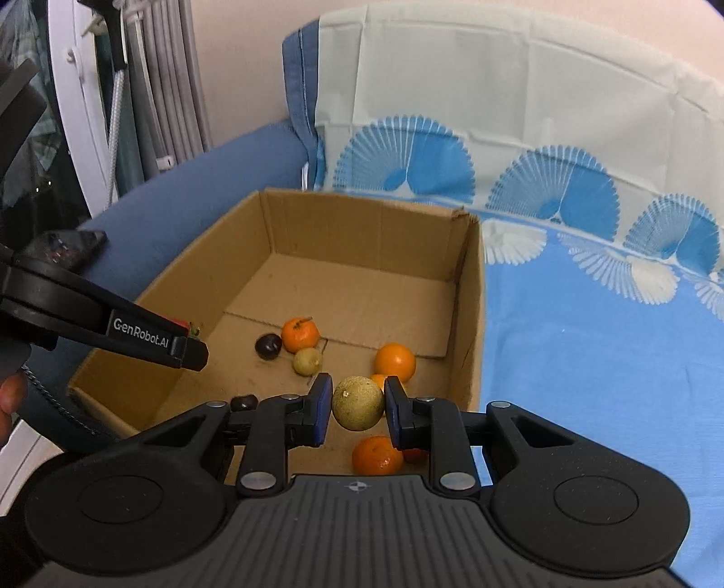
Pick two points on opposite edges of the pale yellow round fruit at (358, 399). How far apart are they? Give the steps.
Actual size ≈ 2.2 cm
Edge pixels: (358, 376), (358, 431)
Size in pixels = 431 - 376 = 55 px
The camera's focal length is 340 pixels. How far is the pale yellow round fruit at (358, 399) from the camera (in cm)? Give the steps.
Distance from the camera = focal length · actual size / size in pixels = 340 · 2.2 / 55 = 13.6 cm
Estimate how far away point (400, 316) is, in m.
0.389
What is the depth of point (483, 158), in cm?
54.1
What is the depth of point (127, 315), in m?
0.105
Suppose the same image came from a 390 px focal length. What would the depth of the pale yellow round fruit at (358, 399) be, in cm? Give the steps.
Distance from the camera = focal length · actual size / size in pixels = 390 · 2.2 / 55 = 15.6 cm
